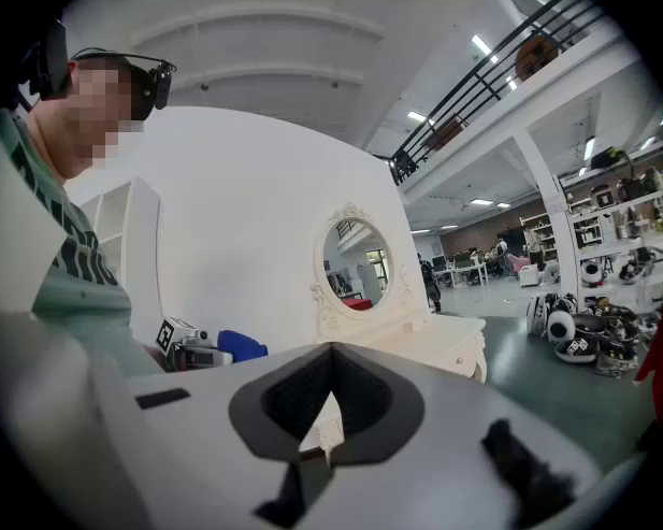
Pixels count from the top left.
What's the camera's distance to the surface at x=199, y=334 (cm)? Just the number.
27
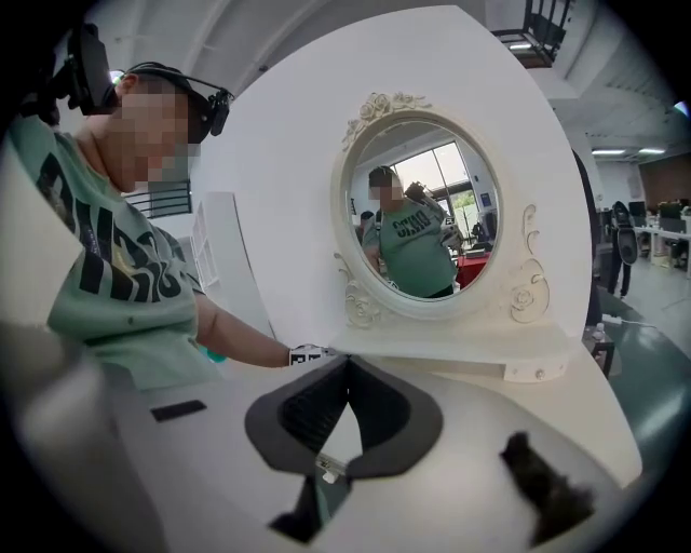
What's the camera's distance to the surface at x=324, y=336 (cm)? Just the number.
86
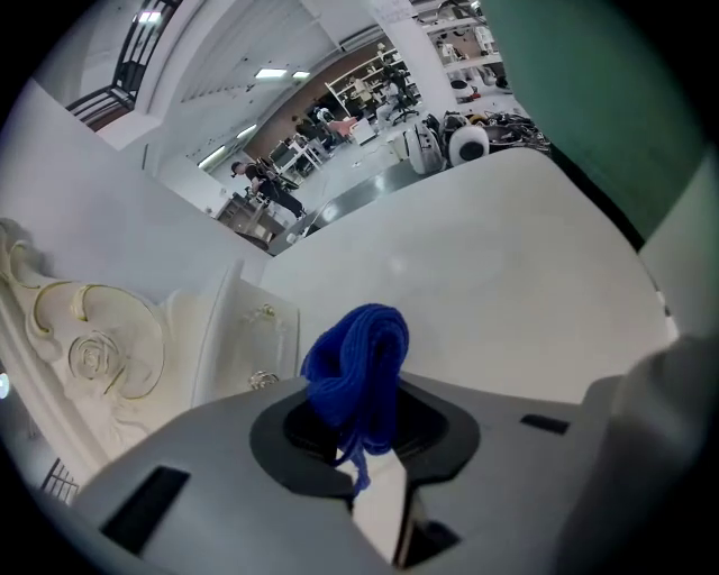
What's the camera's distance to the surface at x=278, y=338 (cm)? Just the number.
14
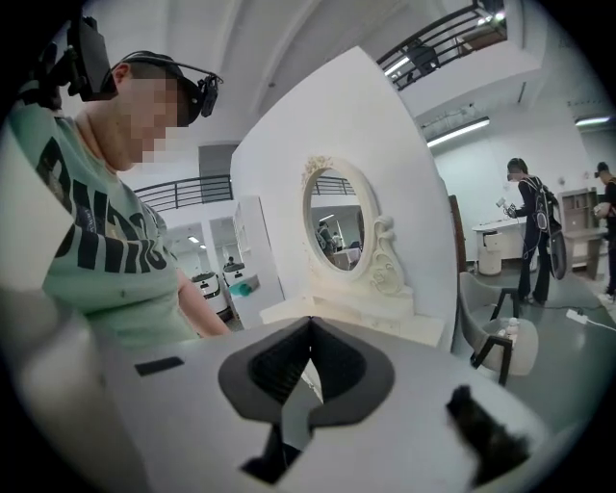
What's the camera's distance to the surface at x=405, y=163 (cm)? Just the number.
43
